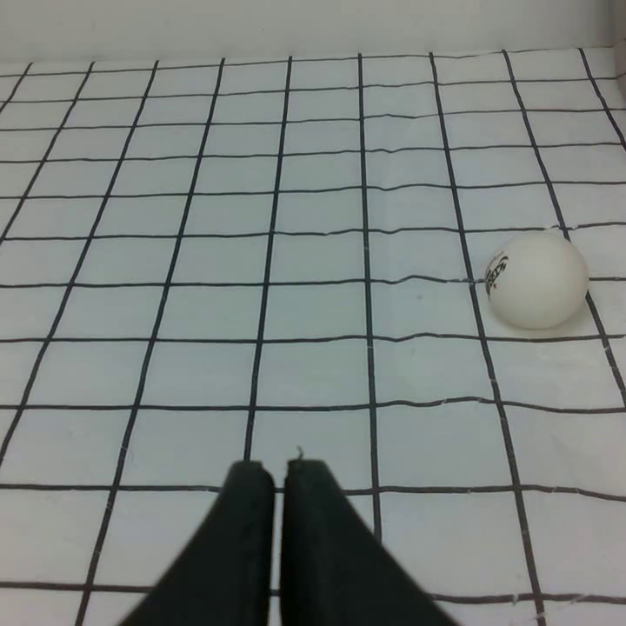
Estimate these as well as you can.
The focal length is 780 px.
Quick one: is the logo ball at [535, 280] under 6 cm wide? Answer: Yes.
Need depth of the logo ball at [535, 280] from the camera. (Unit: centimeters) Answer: 31.3 cm.
